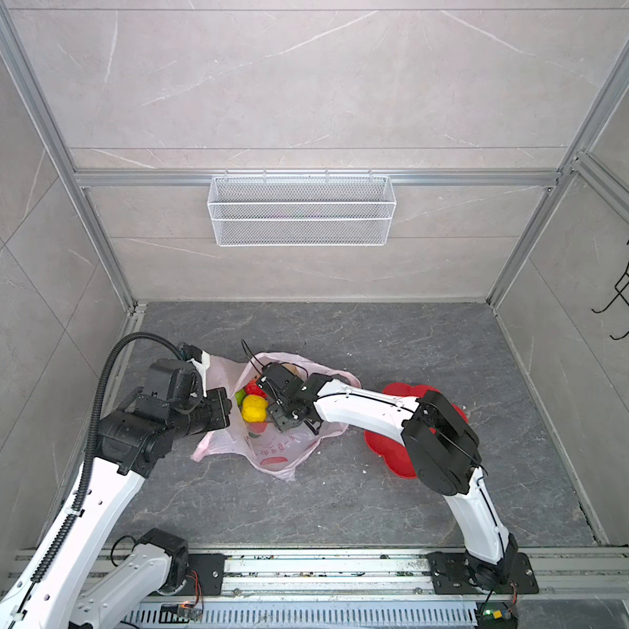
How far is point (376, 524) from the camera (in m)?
0.815
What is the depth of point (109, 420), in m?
0.481
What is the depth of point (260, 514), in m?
0.826
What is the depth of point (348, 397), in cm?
63.1
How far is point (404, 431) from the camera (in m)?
0.529
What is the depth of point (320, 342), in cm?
113.2
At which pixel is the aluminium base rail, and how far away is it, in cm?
(202, 579), 74.2 cm
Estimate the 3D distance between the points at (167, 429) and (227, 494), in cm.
41.4
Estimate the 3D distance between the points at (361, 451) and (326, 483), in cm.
11.7
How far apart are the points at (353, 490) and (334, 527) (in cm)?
9.0
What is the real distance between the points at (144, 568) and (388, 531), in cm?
48.5
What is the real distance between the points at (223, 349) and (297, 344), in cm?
21.8
